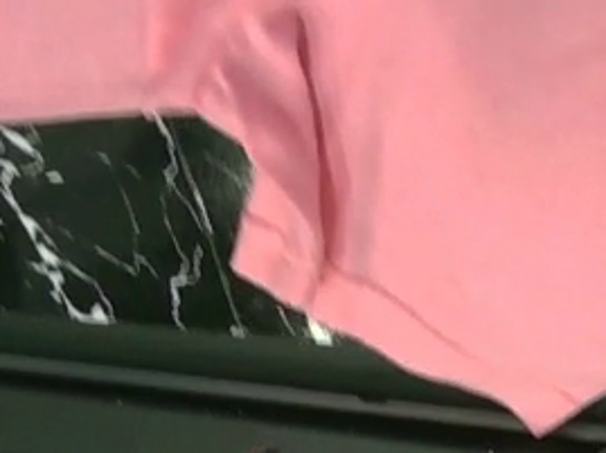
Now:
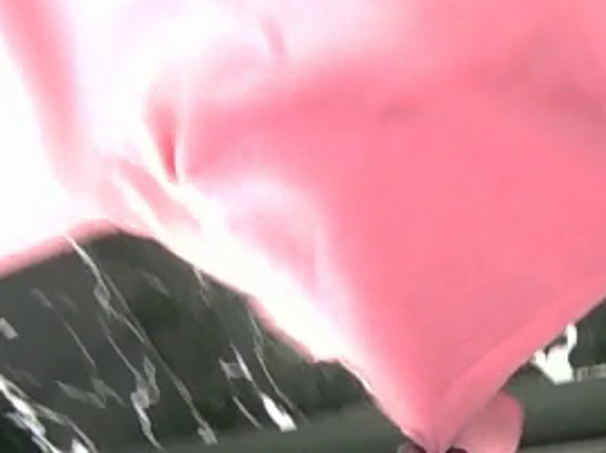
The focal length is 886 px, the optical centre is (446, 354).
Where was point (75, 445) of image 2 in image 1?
[94, 306]
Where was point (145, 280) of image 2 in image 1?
[221, 171]
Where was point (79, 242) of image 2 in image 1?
[161, 117]
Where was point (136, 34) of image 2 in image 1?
out of view
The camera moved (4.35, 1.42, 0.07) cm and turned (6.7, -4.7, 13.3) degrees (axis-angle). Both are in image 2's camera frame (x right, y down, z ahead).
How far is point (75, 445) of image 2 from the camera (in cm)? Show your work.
In image 1: (94, 306)
Lens distortion: small
Corrected for the turn = (94, 306) rotated by (-6.7, 4.7, -13.3) degrees = (184, 481)
Shift in x = 184 − 75 = 109 px
Pixels from centre = 184 − 446 = -262 px
Depth = (focal length × move right − pixels from centre × move ahead) ÷ shift = (886 × 4.35 − (-262) × 0.07) ÷ 109 = (3854.1 − (-18.34)) ÷ 109 = 3872.44 ÷ 109 = 35.5 cm
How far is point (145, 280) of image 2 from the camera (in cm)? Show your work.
In image 1: (221, 171)
Lens distortion: small
Corrected for the turn = (221, 171) rotated by (-6.7, 4.7, -13.3) degrees = (276, 325)
Shift in x = 276 − 145 = 131 px
Pixels from centre = 276 − 446 = -170 px
Depth = (focal length × move right − pixels from centre × move ahead) ÷ shift = (886 × 4.35 − (-170) × 0.07) ÷ 131 = (3854.1 − (-11.9)) ÷ 131 = 3866 ÷ 131 = 29.5 cm
